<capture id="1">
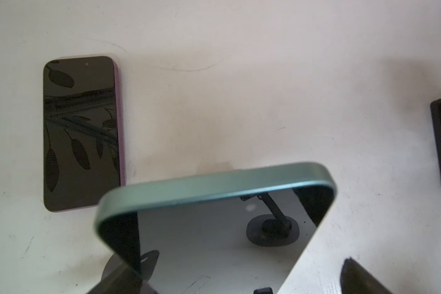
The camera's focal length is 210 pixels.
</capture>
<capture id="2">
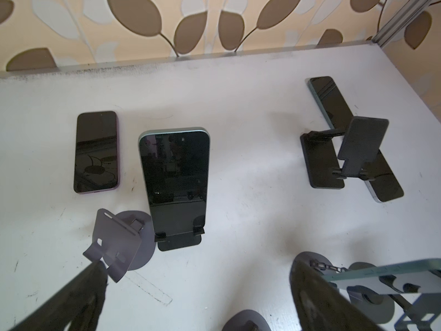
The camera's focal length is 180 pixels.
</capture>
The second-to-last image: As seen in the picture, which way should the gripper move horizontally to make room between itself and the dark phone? right
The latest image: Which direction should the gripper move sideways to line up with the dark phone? left
